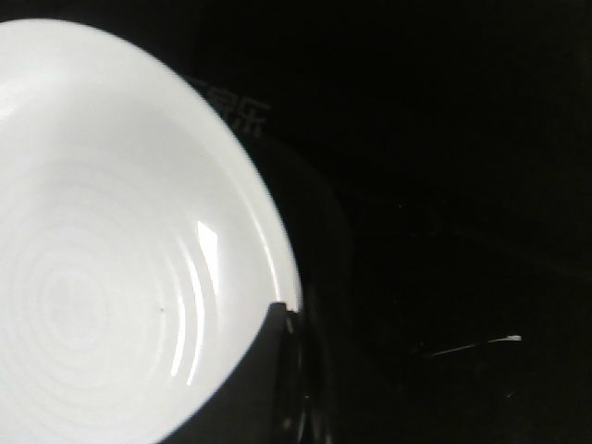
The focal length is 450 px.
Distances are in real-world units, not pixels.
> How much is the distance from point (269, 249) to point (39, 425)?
I'd say 10 cm.
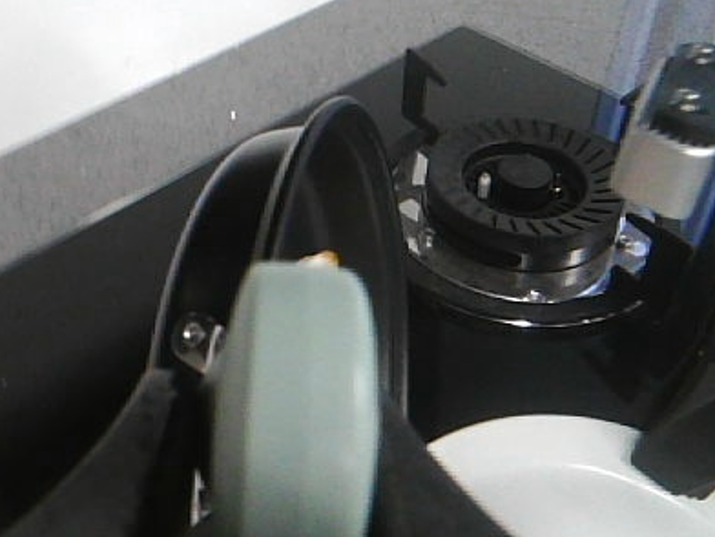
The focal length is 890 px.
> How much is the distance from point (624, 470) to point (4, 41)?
I'd say 43 cm.
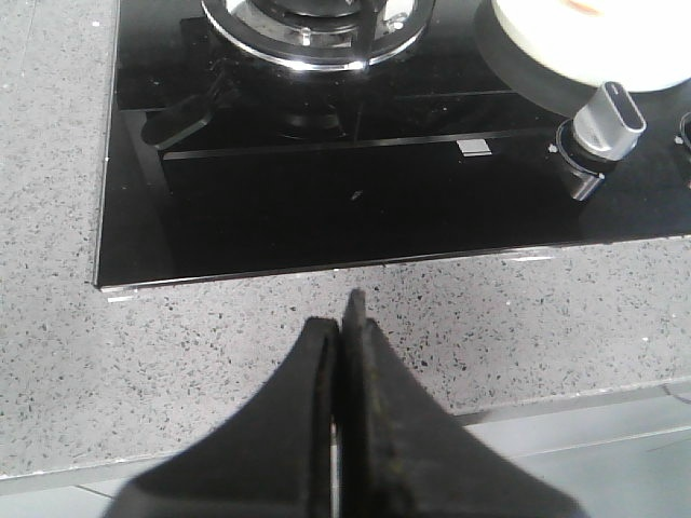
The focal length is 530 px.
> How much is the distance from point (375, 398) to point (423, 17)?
I'd say 37 cm.
